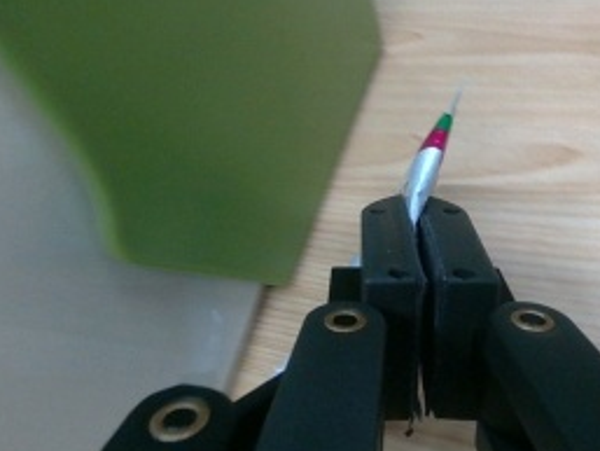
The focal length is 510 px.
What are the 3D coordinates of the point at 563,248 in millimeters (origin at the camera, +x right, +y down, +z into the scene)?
(77, 7, 141)

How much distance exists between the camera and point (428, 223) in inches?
3.80

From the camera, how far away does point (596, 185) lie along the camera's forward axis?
0.148 metres

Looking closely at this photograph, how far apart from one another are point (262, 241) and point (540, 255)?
3.17 inches

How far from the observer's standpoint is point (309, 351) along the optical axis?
6.6 centimetres

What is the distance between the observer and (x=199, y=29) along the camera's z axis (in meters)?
0.110

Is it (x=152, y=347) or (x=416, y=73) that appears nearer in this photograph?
(x=152, y=347)

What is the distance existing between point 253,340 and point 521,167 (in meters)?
0.103

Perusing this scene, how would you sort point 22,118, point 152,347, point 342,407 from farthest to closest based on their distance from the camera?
point 152,347 → point 22,118 → point 342,407

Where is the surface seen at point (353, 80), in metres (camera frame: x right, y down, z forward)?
(0.021, -0.055, 0.193)

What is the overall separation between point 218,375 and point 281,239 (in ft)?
0.136

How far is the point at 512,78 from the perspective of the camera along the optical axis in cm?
18.7

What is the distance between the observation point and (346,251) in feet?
0.543

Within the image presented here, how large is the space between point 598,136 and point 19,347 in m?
0.168

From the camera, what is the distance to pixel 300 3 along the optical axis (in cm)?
14.8

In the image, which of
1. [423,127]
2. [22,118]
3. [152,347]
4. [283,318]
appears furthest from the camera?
[423,127]

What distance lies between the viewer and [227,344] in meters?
0.142

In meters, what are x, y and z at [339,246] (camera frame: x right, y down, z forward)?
(0.014, 0.007, 0.168)

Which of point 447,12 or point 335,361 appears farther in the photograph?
point 447,12

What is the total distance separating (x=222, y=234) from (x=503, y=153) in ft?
0.333

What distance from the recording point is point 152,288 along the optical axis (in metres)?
0.110

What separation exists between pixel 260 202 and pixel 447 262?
69 millimetres

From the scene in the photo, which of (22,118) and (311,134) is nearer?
(22,118)
